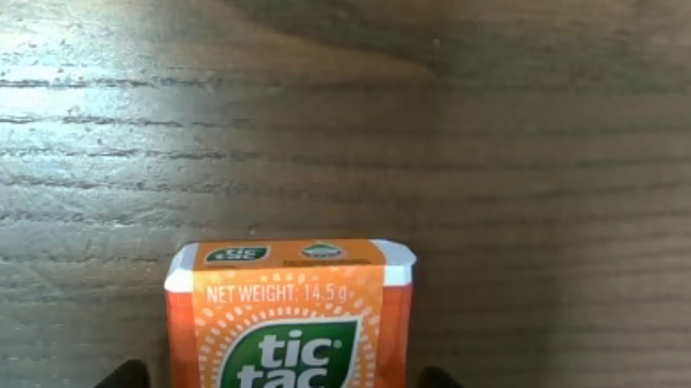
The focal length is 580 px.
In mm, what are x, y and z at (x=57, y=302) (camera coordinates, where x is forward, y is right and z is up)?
(97, -51, -19)

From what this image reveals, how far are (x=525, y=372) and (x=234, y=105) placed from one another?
0.079 meters

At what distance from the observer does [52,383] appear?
0.100m

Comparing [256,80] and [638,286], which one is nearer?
[256,80]

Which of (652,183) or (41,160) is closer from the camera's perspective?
(41,160)

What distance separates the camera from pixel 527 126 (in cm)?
11.1

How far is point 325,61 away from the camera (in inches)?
3.93

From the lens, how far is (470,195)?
0.364 feet

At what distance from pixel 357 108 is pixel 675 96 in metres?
0.062

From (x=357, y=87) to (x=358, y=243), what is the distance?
0.028 metres

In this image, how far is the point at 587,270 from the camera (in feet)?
0.392

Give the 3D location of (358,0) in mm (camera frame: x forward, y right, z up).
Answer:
(99, 2, 33)

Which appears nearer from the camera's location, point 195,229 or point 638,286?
point 195,229

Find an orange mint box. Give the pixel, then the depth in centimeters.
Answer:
[291, 365], 9.0 centimeters

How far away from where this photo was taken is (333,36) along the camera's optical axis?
0.326ft

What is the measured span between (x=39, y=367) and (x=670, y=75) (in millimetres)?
129

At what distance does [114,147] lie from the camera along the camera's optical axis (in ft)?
0.309

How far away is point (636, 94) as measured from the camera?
0.115 metres
